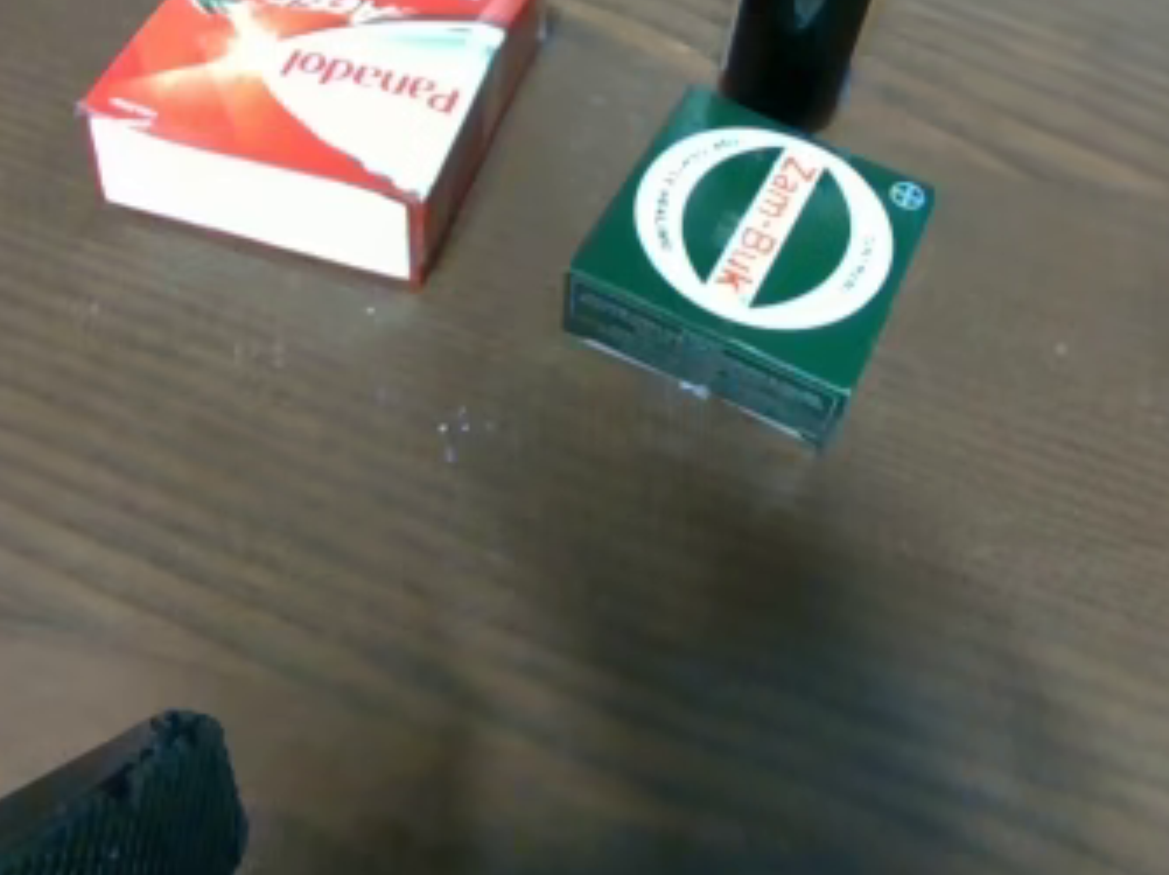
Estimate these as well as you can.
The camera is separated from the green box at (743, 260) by 0.24 m.
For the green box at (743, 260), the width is 0.06 m.
